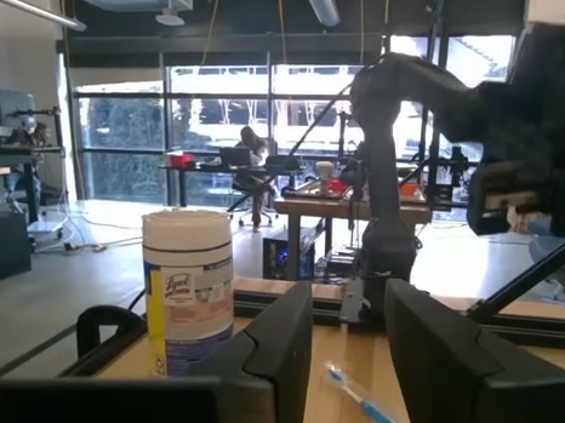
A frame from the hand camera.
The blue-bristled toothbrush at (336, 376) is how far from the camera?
20 inches from the camera.
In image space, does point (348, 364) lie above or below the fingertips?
Point (348, 364) appears below the fingertips in the image.
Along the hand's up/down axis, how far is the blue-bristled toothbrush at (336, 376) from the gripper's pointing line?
Moving 12 inches down aligns it.
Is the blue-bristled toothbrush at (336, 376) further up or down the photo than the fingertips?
In the photo, the blue-bristled toothbrush at (336, 376) appears further down.
